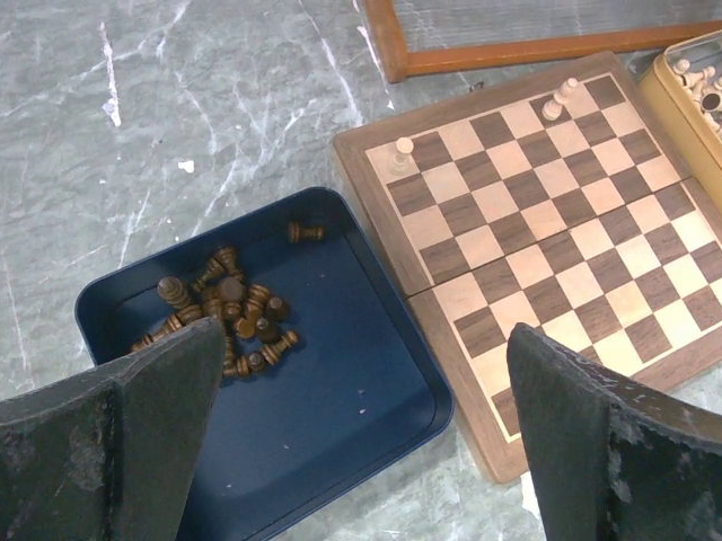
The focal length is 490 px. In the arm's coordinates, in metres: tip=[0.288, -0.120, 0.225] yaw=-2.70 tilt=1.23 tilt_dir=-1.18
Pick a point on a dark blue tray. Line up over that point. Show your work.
Dark blue tray: pixel (359, 417)
Where the gripper would land: (329, 396)
Offset right in the image ≈ 0.022 m
Offset up in the image ≈ -0.014 m
Image right, in the arm's axes = (cos(yaw), sin(yaw)) = (cos(-2.70), sin(-2.70)) = (-0.904, -0.427)
Image up, in the arm's axes = (-sin(yaw), cos(yaw)) = (0.427, -0.904)
Move = offset right · image right + offset up · image up = 0.022 · (-0.904, -0.427) + (-0.014) · (0.427, -0.904) = (-0.026, 0.003) m
Target = tip + move = (0.288, -0.120) + (-0.026, 0.003) = (0.262, -0.117) m
Length of the move = √((-0.026)² + 0.003²) = 0.026 m
Already lined up (within 0.02 m)? 0.026 ≥ 0.02, so no
